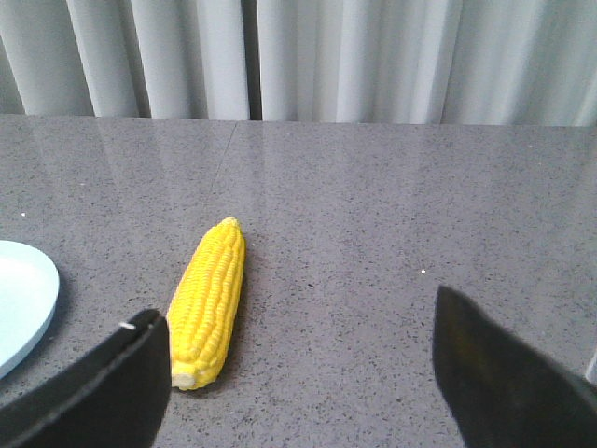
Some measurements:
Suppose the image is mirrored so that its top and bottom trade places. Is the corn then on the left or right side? left
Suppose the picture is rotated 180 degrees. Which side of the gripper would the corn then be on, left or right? right
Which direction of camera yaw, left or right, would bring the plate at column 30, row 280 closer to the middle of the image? left
